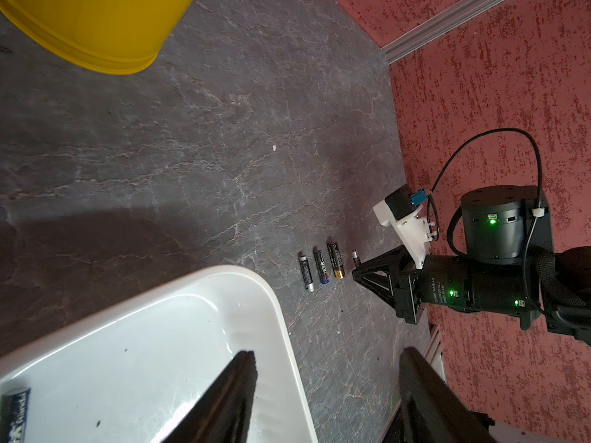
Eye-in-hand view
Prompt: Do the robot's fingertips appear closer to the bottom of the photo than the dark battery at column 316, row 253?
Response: yes

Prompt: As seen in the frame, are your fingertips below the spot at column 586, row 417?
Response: no

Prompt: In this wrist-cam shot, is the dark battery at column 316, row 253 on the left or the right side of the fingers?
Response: left

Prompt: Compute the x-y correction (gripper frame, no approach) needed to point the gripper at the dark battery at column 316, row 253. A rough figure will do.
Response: left 1 inch, down 4 inches

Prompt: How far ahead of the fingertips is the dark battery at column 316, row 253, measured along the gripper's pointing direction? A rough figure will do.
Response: 8 inches

